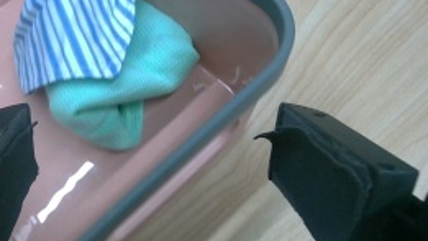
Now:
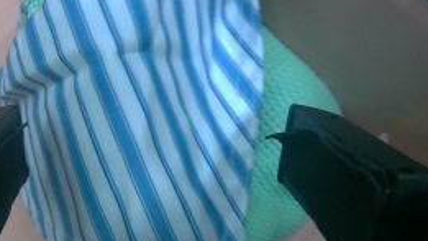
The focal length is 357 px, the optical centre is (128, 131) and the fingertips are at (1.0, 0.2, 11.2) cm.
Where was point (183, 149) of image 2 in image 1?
[92, 29]
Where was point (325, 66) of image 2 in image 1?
[180, 17]
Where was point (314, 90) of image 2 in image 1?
[173, 25]
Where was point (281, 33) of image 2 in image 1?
[156, 4]
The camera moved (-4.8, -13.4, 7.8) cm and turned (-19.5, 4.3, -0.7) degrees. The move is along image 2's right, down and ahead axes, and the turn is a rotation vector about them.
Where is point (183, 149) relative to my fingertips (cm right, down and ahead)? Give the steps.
In image 1: (92, 29)
Lens distortion: small
Corrected for the turn = (92, 29) rotated by (19.5, -4.3, 0.7) degrees = (58, -126)
Shift in y = -126 − 149 = -275 px
Pixels from centre = -126 − 131 = -257 px
Depth = (focal length × move down − pixels from centre × move ahead) ÷ shift = (357 × (-13.4) − (-257) × 7.8) ÷ (-275) = (-4783.8 − (-2004.6)) ÷ (-275) = -2779.2 ÷ (-275) = 10.1 cm
Right of the camera = (x − centre x) × depth ÷ focal length = (183 − 128) × 10.1 ÷ 357 = 1.6 cm
Down from the camera = (y − centre y) × depth ÷ focal length = (149 − 131) × 10.1 ÷ 357 = 0.5 cm
Offset = (right, down, depth) − fingertips = (1.6, 0.5, 10.1) − (1.0, 0.2, 11.2) = (0.6, 0.3, -1.1) cm
If I closed now, would that point be between the fingertips? yes
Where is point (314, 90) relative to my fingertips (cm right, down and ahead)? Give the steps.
In image 1: (173, 25)
Lens distortion: small
Corrected for the turn = (173, 25) rotated by (19.5, -4.3, 0.7) degrees = (154, -127)
Shift in y = -127 − 90 = -217 px
Pixels from centre = -127 − 131 = -258 px
Depth = (focal length × move down − pixels from centre × move ahead) ÷ shift = (357 × (-13.4) − (-258) × 7.8) ÷ (-217) = (-4783.8 − (-2012.4)) ÷ (-217) = -2771.4 ÷ (-217) = 12.8 cm
Right of the camera = (x − centre x) × depth ÷ focal length = (314 − 128) × 12.8 ÷ 357 = 6.7 cm
Down from the camera = (y − centre y) × depth ÷ focal length = (90 − 131) × 12.8 ÷ 357 = -1.5 cm
Offset = (right, down, depth) − fingertips = (6.7, -1.5, 12.8) − (1.0, 0.2, 11.2) = (5.7, -1.7, 1.6) cm
If I closed now, would that point be between the fingertips? no
